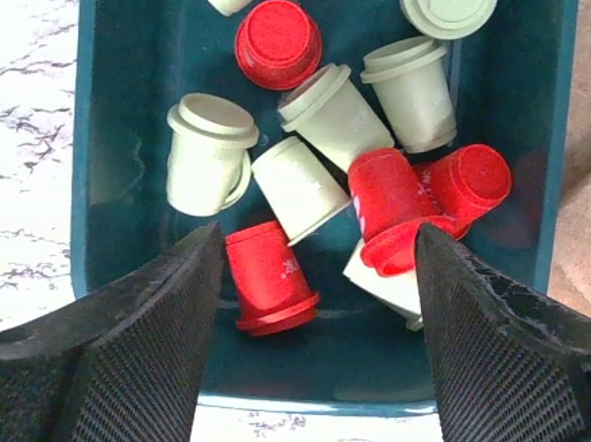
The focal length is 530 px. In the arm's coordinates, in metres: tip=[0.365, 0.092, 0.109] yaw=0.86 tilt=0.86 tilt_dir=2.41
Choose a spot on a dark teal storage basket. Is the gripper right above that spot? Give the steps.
Dark teal storage basket: at (154, 45)
Spot straight below the gripper: (309, 219)
Offset right in the picture ~ -0.064 m
Offset up in the picture ~ 0.071 m
Picture right, in the arm's axes = (cos(yaw), sin(yaw)) = (cos(0.86), sin(0.86)) = (0.652, 0.758)
Picture up, in the arm's axes = (-sin(yaw), cos(yaw)) = (-0.758, 0.652)
Move = offset right * picture right + offset up * picture up = -0.064 * (0.652, 0.758) + 0.071 * (-0.758, 0.652) = (-0.096, -0.002) m
Goal = tip + move = (0.365, 0.092) + (-0.096, -0.002) = (0.269, 0.090) m
Distance to move = sqrt((-0.096)**2 + (-0.002)**2) = 0.096 m
Lined up (within 0.02 m)? 0.096 >= 0.02, so no
